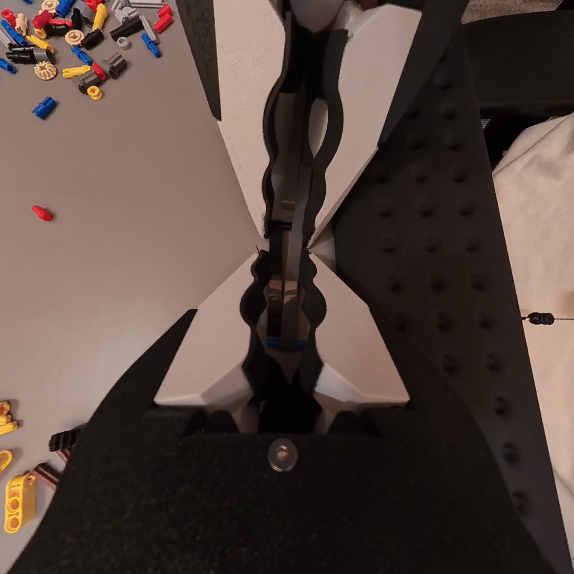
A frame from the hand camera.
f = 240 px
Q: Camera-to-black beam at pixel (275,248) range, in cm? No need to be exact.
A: 15 centimetres
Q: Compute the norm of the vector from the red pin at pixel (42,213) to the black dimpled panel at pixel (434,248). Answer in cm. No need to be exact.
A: 23 centimetres
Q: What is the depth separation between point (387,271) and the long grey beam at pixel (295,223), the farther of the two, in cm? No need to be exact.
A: 2 centimetres
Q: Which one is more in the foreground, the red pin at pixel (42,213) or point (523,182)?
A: The red pin at pixel (42,213)
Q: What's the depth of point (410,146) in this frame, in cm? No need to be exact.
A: 15 centimetres
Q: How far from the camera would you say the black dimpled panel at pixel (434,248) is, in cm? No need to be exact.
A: 14 centimetres
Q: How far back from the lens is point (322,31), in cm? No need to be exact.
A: 11 centimetres
